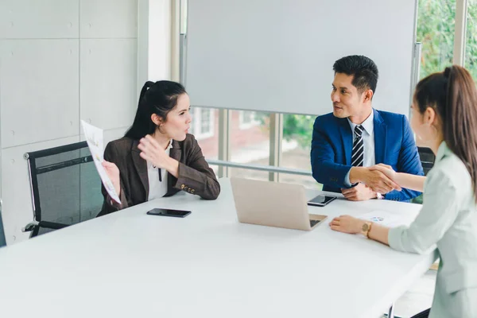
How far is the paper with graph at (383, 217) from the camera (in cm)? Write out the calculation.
Edge pixels: (360, 214), (408, 224)
Actual span parallel to the image plane ≈ 19.6 cm
Span in the image = √((408 − 360)² + (224 − 214)²) = 49 px
Focal length ≈ 680 px
Distance = focal length × actual span ÷ span in the image = 680 × 19.6 ÷ 49 = 272.0 cm
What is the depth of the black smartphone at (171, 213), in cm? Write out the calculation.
Edge pixels: (148, 211), (189, 214)
Actual span parallel to the image plane ≈ 16.9 cm
Span in the image = √((189 − 148)² + (214 − 211)²) = 41 px
Distance = focal length × actual span ÷ span in the image = 680 × 16.9 ÷ 41 = 280.3 cm
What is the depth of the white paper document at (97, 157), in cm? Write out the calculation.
Edge pixels: (91, 124), (112, 199)
Actual span parallel to the image plane ≈ 28.5 cm
Span in the image = √((112 − 91)² + (199 − 124)²) = 78 px
Distance = focal length × actual span ÷ span in the image = 680 × 28.5 ÷ 78 = 248.5 cm
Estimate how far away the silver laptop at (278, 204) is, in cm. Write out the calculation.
Edge pixels: (234, 204), (326, 215)
Actual span parallel to the image plane ≈ 35.3 cm
Span in the image = √((326 − 234)² + (215 − 204)²) = 93 px
Distance = focal length × actual span ÷ span in the image = 680 × 35.3 ÷ 93 = 258.1 cm
